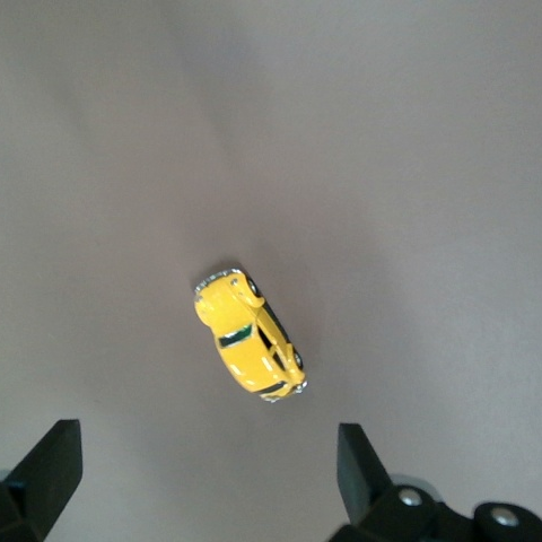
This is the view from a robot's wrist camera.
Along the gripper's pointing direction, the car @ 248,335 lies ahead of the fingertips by 140 millimetres.
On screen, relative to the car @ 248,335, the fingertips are lower.
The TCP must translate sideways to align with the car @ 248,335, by 17 millimetres right.
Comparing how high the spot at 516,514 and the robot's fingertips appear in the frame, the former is lower.
